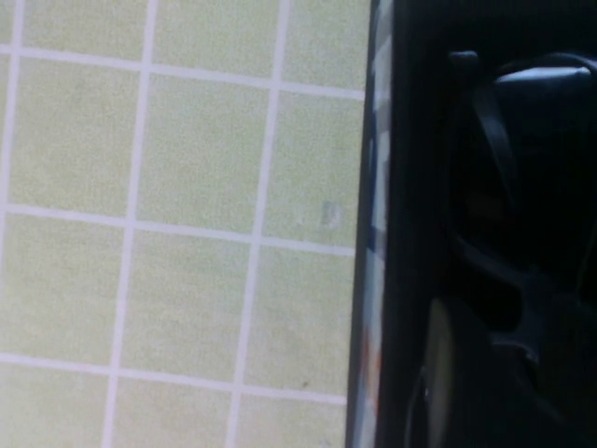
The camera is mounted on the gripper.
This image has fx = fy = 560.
depth of pixel (x=139, y=156): 17.6 cm.
measured distance pixel (x=138, y=357) to pixel (x=25, y=184): 6.4 cm.
pixel (x=138, y=357) camera depth: 18.3 cm.
